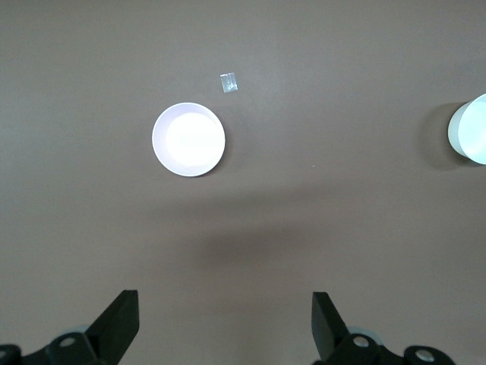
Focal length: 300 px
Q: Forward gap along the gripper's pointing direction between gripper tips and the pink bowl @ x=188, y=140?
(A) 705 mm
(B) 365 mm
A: (B)
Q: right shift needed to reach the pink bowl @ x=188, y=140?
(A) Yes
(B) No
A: (B)
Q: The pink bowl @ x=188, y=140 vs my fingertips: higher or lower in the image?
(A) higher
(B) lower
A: (A)
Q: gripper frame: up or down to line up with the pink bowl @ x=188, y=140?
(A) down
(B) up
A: (B)
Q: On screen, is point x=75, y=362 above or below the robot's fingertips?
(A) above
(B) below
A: (B)
